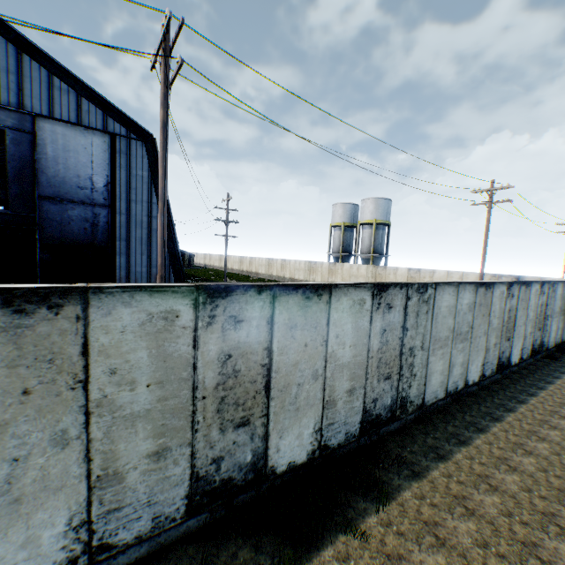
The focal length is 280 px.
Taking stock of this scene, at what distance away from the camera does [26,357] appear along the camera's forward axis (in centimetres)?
288

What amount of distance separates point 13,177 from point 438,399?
22.2 metres

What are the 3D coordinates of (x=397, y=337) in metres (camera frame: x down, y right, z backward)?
(1.28, 2.67, -6.55)

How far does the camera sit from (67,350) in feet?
10.1

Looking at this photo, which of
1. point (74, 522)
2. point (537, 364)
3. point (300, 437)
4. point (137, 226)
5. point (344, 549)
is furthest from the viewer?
point (137, 226)

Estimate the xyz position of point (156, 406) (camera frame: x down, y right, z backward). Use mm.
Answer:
(1607, -1630, -3660)

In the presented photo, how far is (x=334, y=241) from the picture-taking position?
44281 mm

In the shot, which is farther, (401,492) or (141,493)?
(401,492)

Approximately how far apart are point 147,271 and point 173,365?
58.5ft

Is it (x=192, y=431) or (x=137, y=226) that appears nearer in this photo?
(x=192, y=431)

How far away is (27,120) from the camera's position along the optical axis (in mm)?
15312

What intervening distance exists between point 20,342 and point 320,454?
16.7 feet

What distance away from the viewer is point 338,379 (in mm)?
5562

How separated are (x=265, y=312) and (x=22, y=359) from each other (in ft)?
9.38

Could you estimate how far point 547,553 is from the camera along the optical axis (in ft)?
14.0

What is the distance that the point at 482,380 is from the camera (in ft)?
31.7

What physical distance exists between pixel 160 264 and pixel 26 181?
47.0 feet

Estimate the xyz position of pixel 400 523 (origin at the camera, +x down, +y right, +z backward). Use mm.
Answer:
(3953, 1929, -4625)

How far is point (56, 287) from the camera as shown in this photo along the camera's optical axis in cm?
295

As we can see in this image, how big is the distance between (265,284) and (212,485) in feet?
10.2

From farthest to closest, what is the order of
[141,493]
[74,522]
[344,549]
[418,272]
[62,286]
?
[418,272] > [344,549] > [141,493] > [74,522] > [62,286]

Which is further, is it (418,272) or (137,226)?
(418,272)

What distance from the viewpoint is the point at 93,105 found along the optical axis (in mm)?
16938
